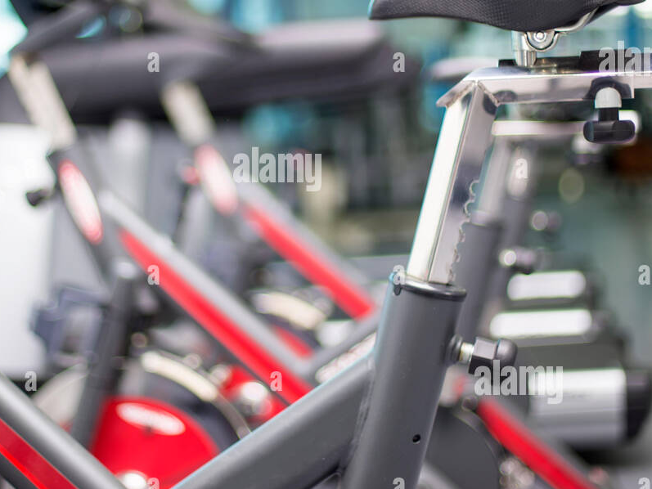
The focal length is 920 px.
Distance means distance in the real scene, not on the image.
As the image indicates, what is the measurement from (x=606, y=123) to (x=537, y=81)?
10 centimetres

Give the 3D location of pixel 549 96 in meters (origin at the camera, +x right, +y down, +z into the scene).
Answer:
(0.29, -0.19, 1.20)

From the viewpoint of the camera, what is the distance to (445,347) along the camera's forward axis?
1.23 m

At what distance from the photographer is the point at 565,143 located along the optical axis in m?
2.38

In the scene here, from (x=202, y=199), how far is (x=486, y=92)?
8.70 ft

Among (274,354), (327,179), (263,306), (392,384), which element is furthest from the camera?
(327,179)

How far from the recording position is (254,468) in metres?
1.34

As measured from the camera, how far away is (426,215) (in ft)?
4.04

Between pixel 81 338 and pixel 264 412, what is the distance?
57 centimetres

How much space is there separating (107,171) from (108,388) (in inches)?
55.1

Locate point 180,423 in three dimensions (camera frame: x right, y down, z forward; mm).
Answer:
(-320, 392, 2027)

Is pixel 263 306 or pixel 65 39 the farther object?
pixel 263 306

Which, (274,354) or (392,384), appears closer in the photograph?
(392,384)

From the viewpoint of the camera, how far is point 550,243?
514 centimetres

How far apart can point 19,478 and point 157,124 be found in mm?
2053

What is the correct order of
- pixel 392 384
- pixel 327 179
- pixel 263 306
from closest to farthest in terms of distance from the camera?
pixel 392 384 < pixel 263 306 < pixel 327 179

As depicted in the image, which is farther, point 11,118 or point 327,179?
point 327,179

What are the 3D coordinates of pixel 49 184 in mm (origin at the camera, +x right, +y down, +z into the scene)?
(-837, -182, 2751)

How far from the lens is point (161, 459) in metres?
2.00

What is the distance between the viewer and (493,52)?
26.5 feet

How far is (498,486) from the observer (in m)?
2.07

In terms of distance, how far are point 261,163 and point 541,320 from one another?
2.87 meters

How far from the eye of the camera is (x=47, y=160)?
2.19 metres
